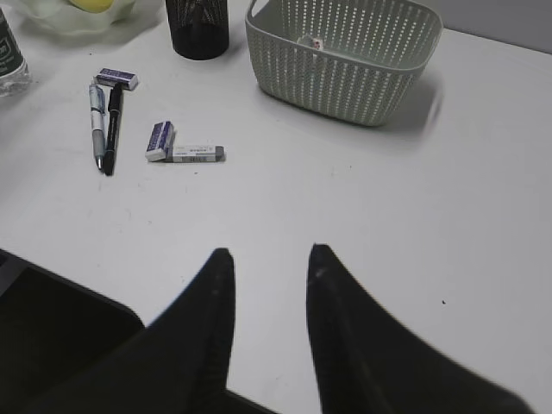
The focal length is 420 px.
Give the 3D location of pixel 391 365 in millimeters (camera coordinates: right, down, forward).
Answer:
(18, 27, 66)

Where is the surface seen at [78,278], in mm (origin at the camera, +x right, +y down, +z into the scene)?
(-169, 74, 362)

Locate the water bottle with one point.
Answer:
[9, 52]

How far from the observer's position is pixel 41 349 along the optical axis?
40.02 inches

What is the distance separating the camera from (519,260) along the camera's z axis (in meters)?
0.387

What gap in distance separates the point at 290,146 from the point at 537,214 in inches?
10.12

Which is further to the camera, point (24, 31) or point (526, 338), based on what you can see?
point (24, 31)

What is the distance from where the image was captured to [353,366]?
6.8 cm

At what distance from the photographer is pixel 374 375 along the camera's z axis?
2.49 inches

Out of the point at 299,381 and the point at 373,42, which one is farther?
the point at 373,42

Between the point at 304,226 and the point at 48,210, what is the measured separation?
243mm

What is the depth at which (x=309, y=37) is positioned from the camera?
0.565m

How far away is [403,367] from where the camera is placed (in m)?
0.066

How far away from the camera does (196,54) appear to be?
55.5 cm

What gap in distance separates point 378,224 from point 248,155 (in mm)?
154

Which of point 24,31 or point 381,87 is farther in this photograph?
point 24,31

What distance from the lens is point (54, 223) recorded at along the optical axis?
394 millimetres

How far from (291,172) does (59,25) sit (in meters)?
0.371
